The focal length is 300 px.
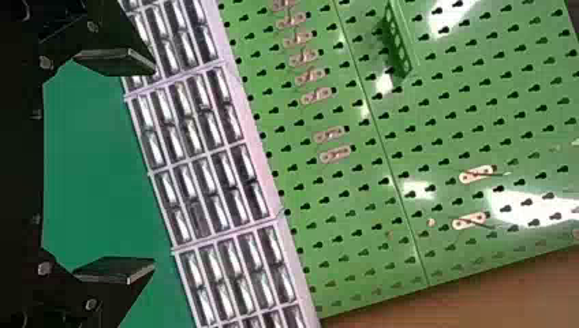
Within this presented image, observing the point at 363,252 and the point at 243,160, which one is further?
the point at 363,252

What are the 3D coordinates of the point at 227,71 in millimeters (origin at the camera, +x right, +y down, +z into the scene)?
(-129, -193, 597)

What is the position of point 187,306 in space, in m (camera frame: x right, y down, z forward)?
(-0.204, 0.278, 0.581)

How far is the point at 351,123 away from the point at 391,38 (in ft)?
0.714

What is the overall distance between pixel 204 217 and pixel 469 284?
24.93 inches

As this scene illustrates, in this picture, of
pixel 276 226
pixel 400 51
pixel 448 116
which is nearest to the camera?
pixel 276 226

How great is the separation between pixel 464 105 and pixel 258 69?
50.6cm

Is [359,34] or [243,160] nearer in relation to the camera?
[243,160]

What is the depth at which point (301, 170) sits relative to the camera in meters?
0.730

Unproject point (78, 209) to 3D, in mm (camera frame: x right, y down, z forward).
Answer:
(-309, 63, 425)

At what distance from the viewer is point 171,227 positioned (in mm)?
592

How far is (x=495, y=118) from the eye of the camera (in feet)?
2.263

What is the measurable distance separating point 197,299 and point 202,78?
0.441 metres

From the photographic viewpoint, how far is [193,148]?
0.591m

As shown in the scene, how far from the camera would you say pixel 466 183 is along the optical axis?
696 millimetres

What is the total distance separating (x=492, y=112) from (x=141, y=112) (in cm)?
78.6

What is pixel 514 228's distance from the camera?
68.8cm

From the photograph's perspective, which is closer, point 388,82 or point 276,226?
point 276,226

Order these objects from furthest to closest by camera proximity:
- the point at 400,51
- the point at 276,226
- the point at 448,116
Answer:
the point at 448,116 → the point at 400,51 → the point at 276,226

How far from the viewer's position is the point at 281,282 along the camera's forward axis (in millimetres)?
577

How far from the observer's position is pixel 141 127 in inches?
23.48

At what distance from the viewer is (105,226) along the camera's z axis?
0.460 metres

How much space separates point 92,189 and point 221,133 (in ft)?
0.784
